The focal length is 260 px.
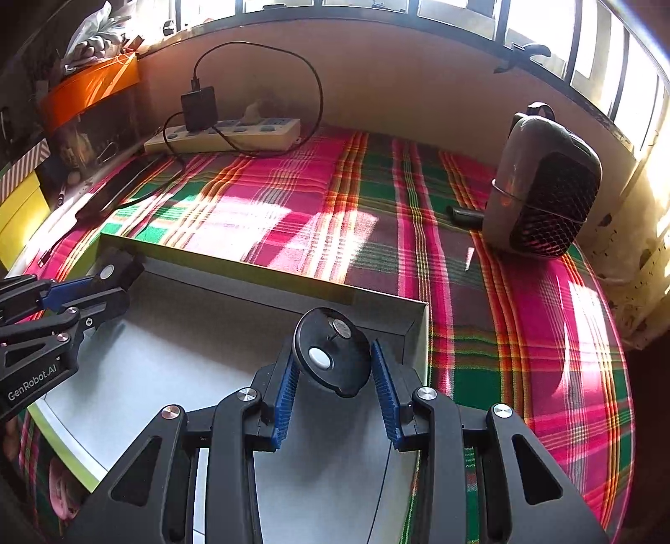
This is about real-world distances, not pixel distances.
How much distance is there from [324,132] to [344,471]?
1.324 ft

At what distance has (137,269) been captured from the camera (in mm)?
140

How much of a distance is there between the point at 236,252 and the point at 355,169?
0.564 feet

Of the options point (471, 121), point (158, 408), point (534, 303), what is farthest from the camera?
point (471, 121)

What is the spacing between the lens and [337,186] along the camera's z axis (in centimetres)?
24.8

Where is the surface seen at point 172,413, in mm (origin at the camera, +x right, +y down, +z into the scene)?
(-50, 42, 61)

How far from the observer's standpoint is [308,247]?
0.620ft

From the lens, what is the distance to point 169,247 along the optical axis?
0.134 m

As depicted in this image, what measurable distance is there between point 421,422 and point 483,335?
112 millimetres

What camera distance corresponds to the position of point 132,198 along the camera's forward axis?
0.229 meters

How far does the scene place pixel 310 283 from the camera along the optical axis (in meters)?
0.128

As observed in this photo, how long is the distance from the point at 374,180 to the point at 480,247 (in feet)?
0.431

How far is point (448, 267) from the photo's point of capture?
0.187 m

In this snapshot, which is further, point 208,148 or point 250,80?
point 250,80

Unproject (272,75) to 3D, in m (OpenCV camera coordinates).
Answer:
(-0.099, -0.334, 0.313)

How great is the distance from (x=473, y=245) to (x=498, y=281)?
0.042 m

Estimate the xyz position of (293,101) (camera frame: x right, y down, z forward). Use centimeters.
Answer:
(-6.5, -29.5, 34.6)

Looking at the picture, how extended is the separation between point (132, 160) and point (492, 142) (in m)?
0.615

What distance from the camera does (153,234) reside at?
0.188 meters

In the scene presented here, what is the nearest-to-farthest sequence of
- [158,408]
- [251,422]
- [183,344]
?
1. [251,422]
2. [158,408]
3. [183,344]

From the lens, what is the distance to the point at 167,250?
13.5cm

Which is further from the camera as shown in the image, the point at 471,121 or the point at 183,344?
the point at 471,121

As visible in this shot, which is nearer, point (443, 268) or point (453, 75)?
point (443, 268)
